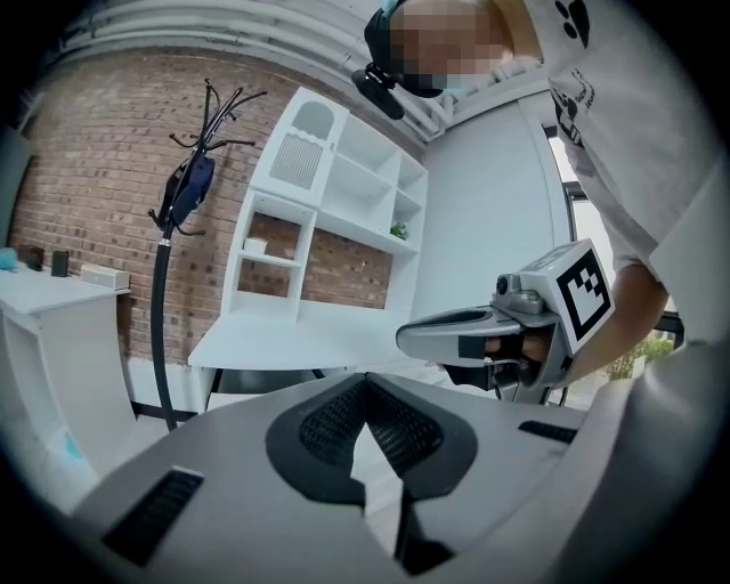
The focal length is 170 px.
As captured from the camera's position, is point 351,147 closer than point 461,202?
Yes

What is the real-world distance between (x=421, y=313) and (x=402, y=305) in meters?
0.345

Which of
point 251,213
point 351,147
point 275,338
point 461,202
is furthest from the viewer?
point 461,202

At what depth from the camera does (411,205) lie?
43.20 inches

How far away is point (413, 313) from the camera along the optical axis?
1.477 m

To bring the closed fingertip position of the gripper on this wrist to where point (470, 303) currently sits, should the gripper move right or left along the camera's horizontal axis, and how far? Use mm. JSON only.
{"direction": "right", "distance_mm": 746}

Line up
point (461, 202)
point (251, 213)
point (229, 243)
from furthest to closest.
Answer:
point (461, 202) > point (229, 243) > point (251, 213)

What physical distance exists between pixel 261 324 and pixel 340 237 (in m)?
0.737

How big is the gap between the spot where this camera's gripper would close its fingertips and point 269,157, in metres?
0.825

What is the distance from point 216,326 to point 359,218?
3.227ft

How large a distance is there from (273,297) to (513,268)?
4.749 ft

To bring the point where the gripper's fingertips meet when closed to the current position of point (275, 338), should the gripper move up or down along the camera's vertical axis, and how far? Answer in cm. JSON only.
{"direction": "down", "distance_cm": 10.9}

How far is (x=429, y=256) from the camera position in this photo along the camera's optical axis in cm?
143.8

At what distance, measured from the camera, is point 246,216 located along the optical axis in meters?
0.553

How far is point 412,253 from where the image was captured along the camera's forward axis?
3.721ft

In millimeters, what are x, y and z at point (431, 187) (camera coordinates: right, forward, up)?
(661, 1488, 983)

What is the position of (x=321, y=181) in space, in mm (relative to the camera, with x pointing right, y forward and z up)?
(-191, 687, 473)

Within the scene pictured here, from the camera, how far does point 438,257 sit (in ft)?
4.468

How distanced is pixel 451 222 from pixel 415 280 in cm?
64.7

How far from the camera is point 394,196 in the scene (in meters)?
0.952

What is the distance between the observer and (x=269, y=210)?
0.724 metres

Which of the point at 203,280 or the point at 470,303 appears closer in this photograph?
the point at 203,280

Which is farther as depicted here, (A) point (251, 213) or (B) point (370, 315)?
(B) point (370, 315)

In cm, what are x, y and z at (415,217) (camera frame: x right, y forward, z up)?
(36.7, 115.0, 50.3)

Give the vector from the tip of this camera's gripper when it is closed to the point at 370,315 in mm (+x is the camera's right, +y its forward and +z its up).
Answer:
(34, 1068, -136)

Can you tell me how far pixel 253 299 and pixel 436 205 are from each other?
1601 mm

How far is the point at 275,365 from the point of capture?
1.178ft
